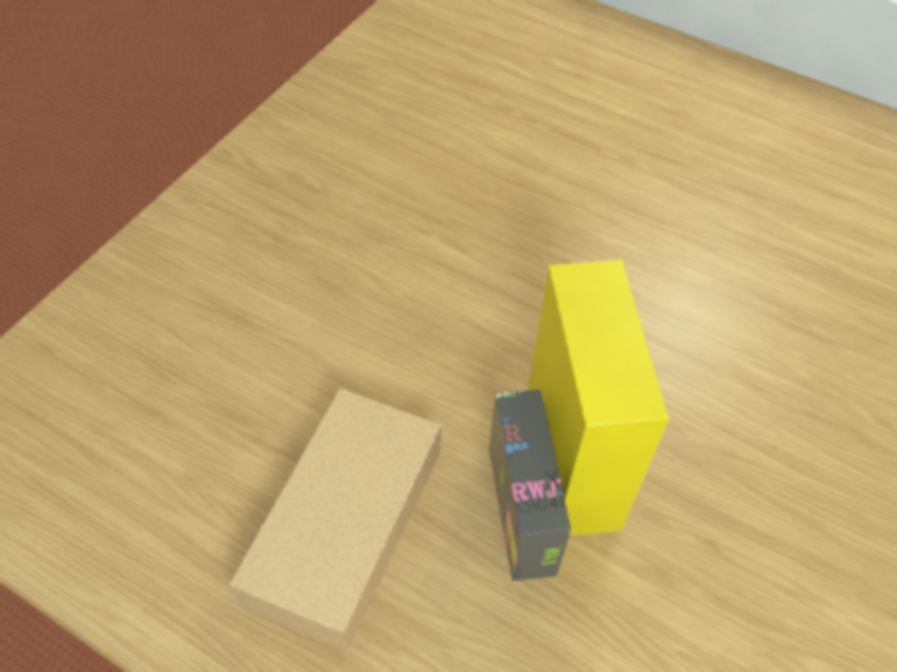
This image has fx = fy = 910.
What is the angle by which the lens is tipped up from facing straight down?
36°
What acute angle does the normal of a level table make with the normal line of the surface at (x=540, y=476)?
0°
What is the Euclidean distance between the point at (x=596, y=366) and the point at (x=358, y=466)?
22 cm
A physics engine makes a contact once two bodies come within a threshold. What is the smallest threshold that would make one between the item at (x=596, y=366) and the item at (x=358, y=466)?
8 cm
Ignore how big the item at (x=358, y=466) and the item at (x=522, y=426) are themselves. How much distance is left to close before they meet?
4 cm
